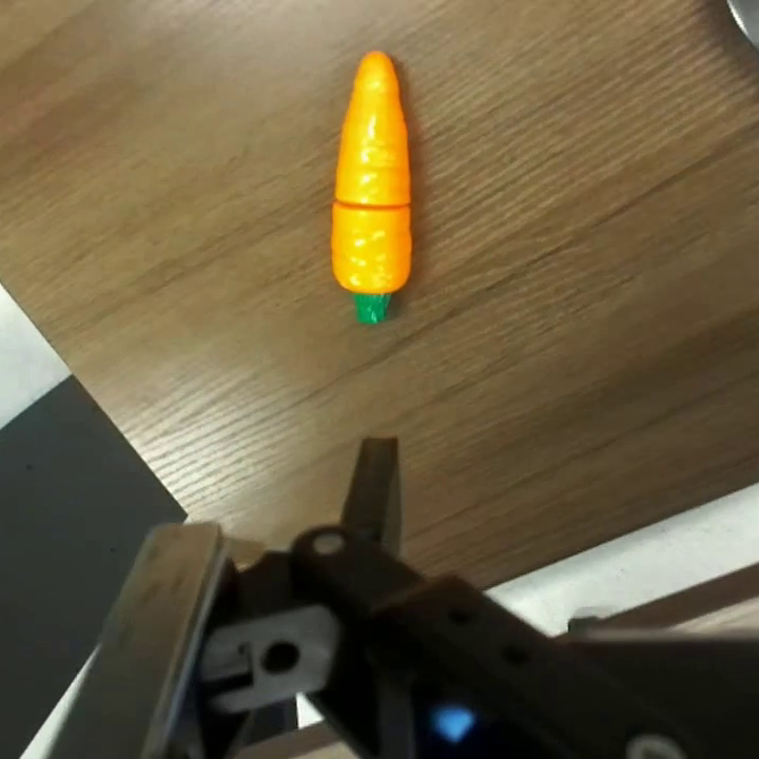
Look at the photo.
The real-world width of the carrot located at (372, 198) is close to 3 centimetres.
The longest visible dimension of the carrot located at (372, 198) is 11 centimetres.
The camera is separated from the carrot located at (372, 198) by 32 centimetres.
